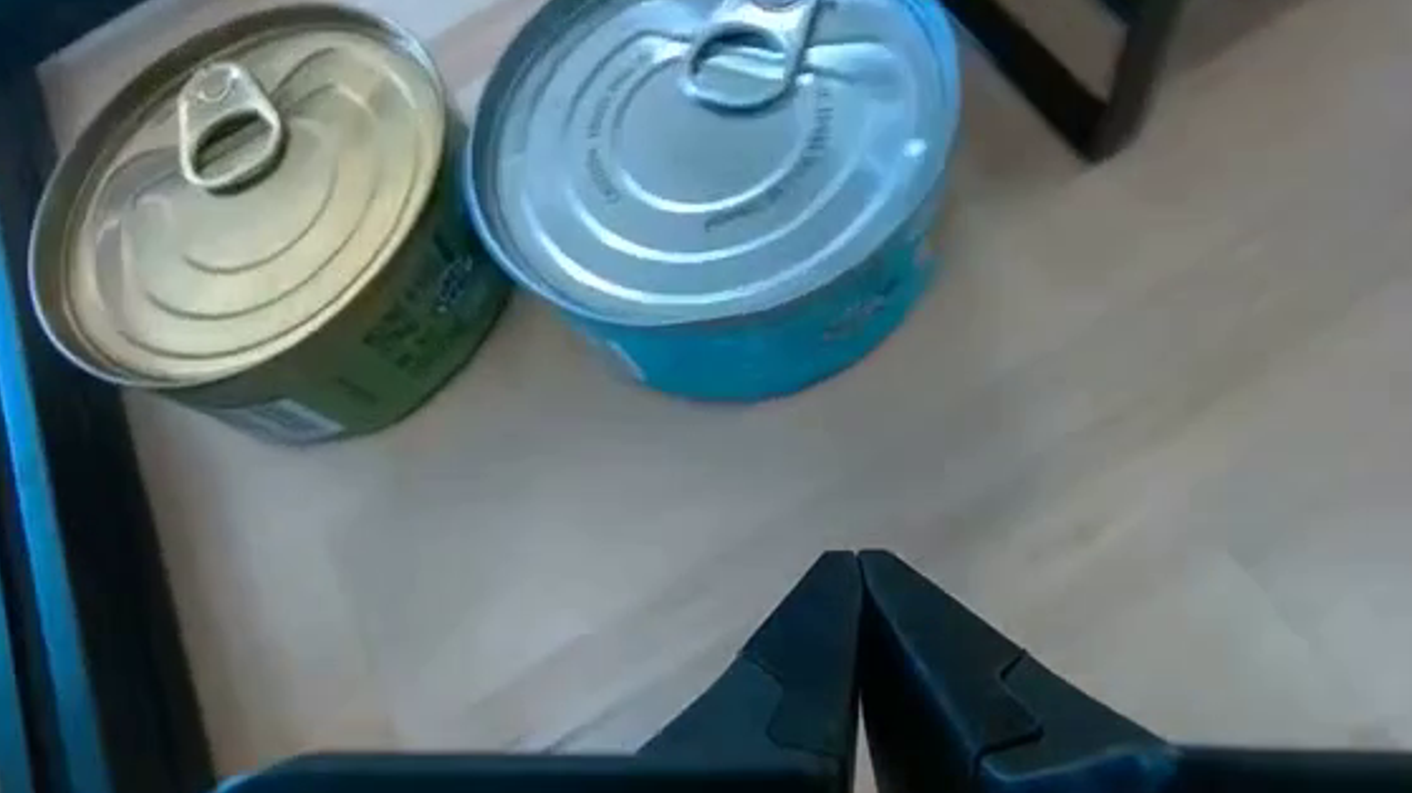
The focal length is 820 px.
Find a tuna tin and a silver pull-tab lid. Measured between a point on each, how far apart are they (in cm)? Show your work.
Tuna tin: at (713, 137), depth ≈ 14.1 cm
Silver pull-tab lid: at (223, 99), depth ≈ 16.5 cm
Offset in the image plane ≈ 10.4 cm
Depth offset = 16.5 - 14.1 = 2.4 cm
Total distance = √(offset in the image plane² + depth offset²) = √(10.4² + 2.4²) = 10.7 cm
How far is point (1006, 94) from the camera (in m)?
0.17
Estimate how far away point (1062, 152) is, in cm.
16.5
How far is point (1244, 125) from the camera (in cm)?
16.1
